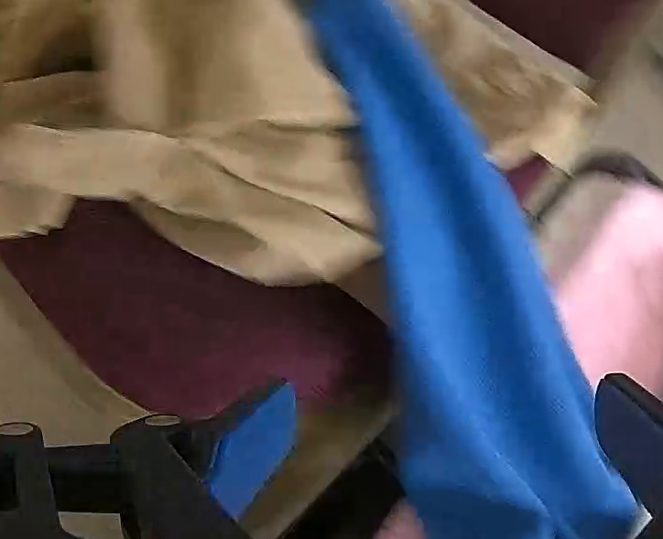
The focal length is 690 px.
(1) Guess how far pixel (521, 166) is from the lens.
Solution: approx. 42.8 centimeters
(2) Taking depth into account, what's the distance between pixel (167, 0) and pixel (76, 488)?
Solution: approx. 22.3 centimeters
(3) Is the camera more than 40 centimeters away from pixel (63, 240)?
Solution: no
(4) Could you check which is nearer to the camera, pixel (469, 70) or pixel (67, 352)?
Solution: pixel (67, 352)
